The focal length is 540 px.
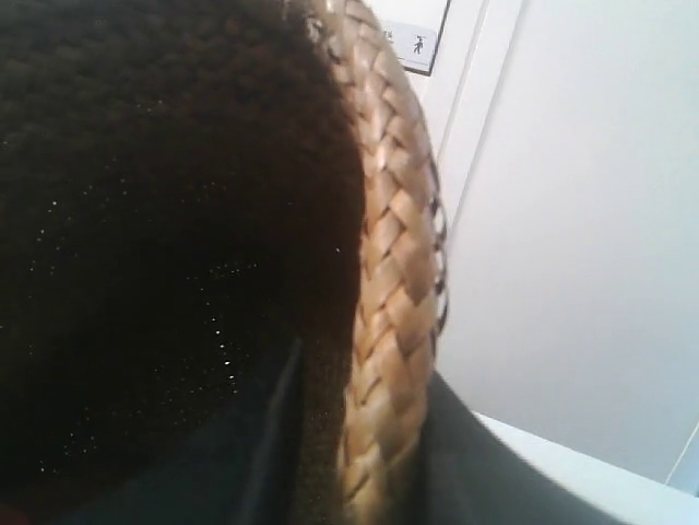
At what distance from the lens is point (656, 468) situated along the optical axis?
110.8 cm

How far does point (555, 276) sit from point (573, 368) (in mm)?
200

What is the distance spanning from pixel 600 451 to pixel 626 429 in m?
0.074

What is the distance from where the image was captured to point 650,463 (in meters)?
1.109

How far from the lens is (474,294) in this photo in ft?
3.636

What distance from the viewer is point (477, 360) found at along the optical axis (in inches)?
45.27

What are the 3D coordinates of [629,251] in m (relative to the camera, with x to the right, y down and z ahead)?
(0.517, 0.023, 0.996)

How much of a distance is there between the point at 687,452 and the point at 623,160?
60.6 centimetres

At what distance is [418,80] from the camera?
3.321 ft

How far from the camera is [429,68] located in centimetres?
100.2

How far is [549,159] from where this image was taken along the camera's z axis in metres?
0.988

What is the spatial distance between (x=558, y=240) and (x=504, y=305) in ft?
0.564

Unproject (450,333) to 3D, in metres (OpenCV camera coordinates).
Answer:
(0.219, 0.202, 1.150)

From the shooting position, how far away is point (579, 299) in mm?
1048

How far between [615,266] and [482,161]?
0.314 meters

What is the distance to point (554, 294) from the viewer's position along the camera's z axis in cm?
105.9

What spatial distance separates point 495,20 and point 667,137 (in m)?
0.356

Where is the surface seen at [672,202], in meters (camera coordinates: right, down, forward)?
(0.569, -0.062, 0.954)
